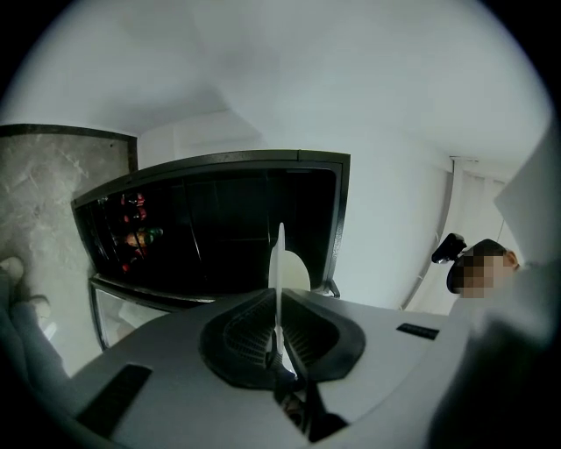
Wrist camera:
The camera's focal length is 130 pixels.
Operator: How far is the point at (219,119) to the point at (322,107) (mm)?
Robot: ~508 mm
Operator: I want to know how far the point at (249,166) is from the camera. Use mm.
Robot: ~223 mm
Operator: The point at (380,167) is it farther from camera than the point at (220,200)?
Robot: yes
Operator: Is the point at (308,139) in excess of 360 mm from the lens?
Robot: yes
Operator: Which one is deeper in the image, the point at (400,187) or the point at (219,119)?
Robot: the point at (400,187)
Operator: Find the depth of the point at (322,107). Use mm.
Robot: ~521 mm
